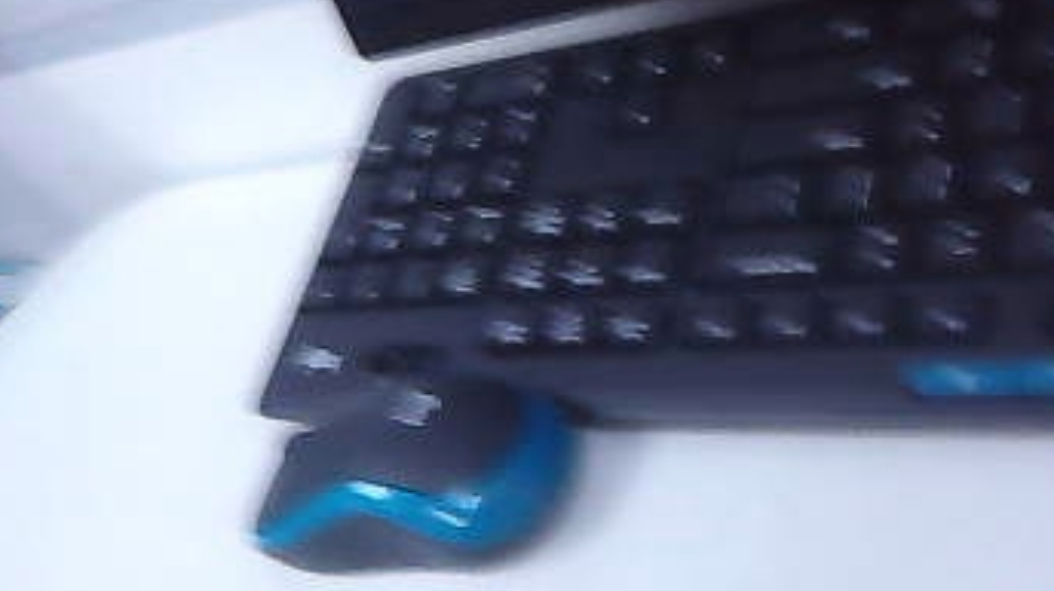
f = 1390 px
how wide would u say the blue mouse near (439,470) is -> 4.8 cm.
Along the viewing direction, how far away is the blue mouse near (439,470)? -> 34.8 cm.
